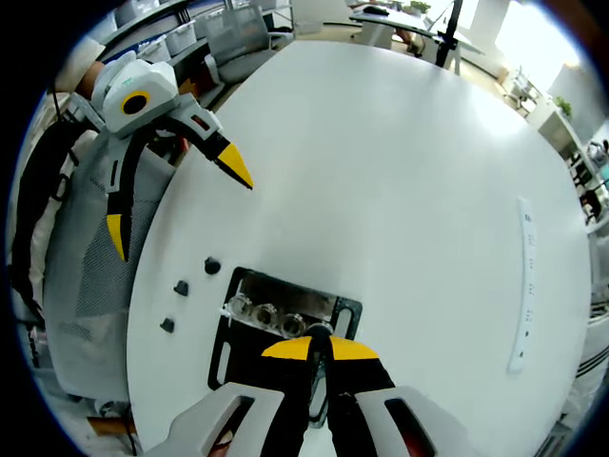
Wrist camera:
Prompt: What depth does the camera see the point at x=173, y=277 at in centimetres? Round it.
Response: 21 cm.

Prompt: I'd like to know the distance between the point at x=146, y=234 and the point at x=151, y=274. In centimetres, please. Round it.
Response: 9 cm.

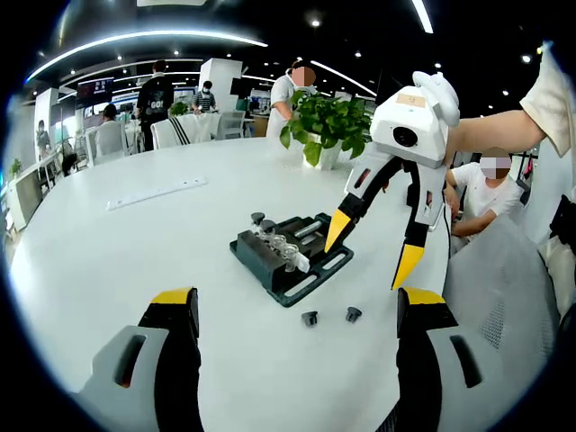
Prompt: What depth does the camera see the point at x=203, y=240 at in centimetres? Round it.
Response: 29 cm.

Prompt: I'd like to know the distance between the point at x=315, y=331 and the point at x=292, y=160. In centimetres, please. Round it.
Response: 71 cm.

